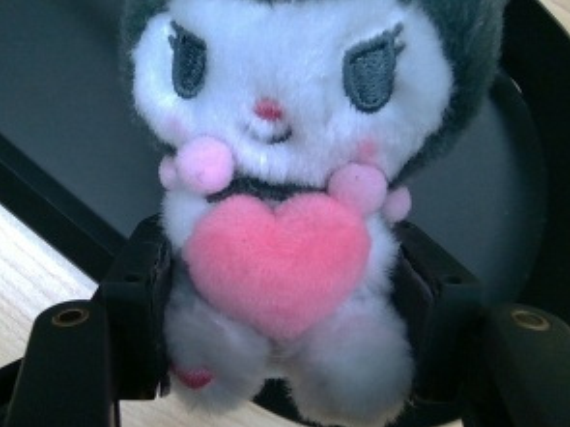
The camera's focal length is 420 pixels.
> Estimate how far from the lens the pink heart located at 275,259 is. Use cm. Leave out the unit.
6.0
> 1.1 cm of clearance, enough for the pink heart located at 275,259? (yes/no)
no
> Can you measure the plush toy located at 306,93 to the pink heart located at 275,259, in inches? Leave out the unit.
1.0
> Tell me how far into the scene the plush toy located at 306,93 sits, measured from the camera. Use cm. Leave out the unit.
6.1
